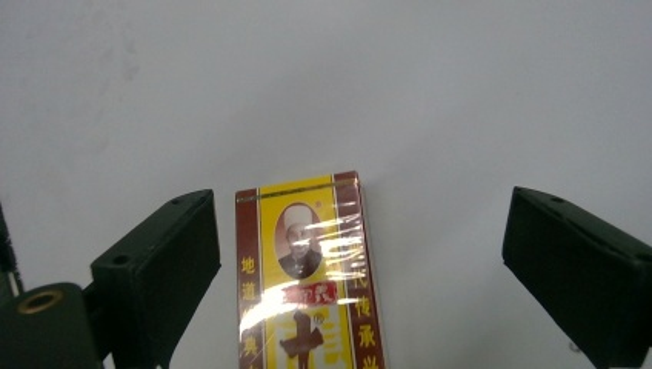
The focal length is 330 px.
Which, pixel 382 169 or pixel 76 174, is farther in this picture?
pixel 76 174

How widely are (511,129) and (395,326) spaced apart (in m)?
0.109

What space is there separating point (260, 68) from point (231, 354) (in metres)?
0.161

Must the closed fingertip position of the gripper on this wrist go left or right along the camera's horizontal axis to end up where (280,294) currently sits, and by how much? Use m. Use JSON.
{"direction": "left", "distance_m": 0.029}

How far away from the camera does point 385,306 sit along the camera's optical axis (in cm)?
15.2

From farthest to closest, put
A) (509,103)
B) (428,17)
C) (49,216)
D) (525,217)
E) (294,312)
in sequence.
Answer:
(49,216)
(428,17)
(509,103)
(294,312)
(525,217)

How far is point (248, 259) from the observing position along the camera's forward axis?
14.8cm

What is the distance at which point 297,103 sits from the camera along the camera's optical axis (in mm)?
194

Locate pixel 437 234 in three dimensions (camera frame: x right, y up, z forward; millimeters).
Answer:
(52, -23, 156)

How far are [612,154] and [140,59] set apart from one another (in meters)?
0.283

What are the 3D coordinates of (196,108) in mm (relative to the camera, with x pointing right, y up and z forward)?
(-82, 48, 209)

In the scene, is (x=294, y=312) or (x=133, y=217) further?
(x=133, y=217)

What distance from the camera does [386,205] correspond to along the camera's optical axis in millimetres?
165

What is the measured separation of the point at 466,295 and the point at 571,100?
4.20 inches

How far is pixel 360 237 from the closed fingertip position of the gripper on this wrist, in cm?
3.1

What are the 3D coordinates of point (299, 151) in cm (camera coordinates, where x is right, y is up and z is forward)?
(-1.5, 1.8, 18.5)

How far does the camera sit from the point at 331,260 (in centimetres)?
14.0

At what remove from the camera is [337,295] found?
0.443ft

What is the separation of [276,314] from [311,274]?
0.072 feet

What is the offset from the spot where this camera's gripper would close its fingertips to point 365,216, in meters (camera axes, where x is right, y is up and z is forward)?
(0.007, -0.006, 0.034)

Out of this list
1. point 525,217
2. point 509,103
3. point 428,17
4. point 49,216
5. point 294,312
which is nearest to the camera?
point 525,217

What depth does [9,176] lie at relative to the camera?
22.9 cm

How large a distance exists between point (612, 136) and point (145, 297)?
0.630 feet

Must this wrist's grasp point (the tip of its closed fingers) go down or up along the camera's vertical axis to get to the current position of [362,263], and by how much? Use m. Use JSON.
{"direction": "down", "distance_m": 0.025}

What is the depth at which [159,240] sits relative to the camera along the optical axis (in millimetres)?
68

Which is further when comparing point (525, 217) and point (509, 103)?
point (509, 103)

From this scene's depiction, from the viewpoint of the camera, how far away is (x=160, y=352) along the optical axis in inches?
2.63
